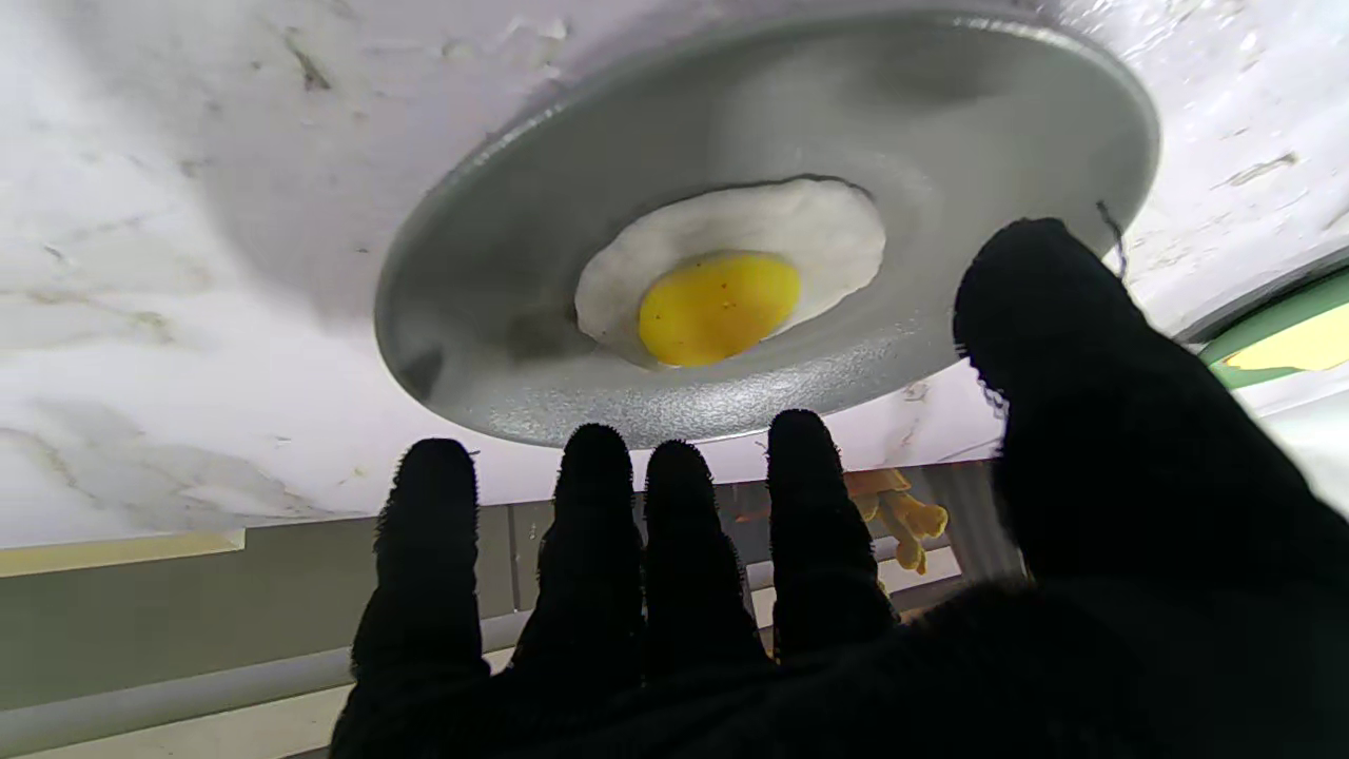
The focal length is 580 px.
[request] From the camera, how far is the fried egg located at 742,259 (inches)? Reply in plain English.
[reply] The camera is separated from the fried egg located at 742,259 by 5.4 inches.
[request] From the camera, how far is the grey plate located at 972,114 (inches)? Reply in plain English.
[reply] The camera is separated from the grey plate located at 972,114 by 4.5 inches.
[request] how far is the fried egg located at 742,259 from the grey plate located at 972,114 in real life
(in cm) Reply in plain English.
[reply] Between the grey plate located at 972,114 and the fried egg located at 742,259, the distance is 5.5 centimetres.
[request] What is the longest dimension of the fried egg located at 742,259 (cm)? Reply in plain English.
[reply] The longest visible dimension of the fried egg located at 742,259 is 7.9 centimetres.
